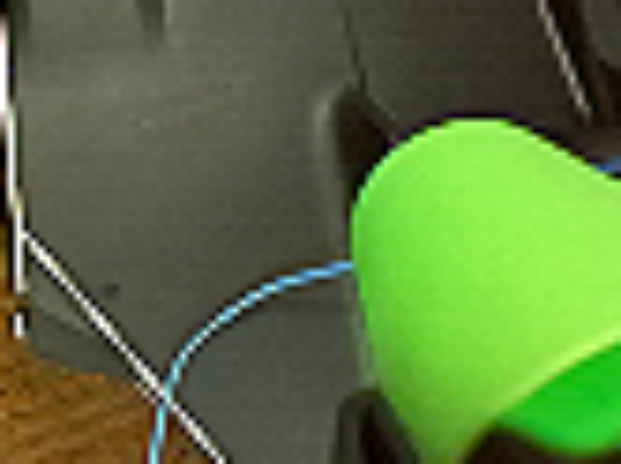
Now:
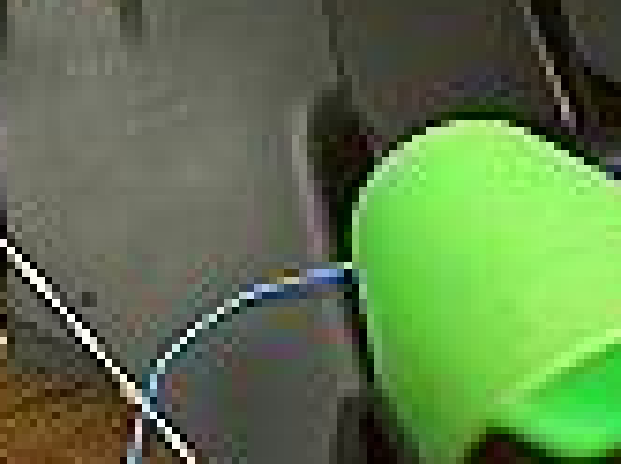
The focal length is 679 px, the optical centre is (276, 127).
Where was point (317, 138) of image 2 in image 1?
[337, 131]
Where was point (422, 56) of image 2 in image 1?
[438, 51]
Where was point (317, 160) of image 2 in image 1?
[336, 155]
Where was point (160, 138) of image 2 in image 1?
[181, 133]
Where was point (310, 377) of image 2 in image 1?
[330, 369]
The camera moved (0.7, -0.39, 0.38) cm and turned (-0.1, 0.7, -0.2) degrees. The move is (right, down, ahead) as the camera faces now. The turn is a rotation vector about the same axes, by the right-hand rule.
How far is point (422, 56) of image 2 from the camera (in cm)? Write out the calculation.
In image 1: (438, 51)
Lens distortion: small
Without the rotation = (438, 51) rotated by (0.1, -0.7, 0.2) degrees = (430, 51)
Disparity in x = 430 - 422 = 8 px, too small to triangulate
Depth ~ 51.7 cm
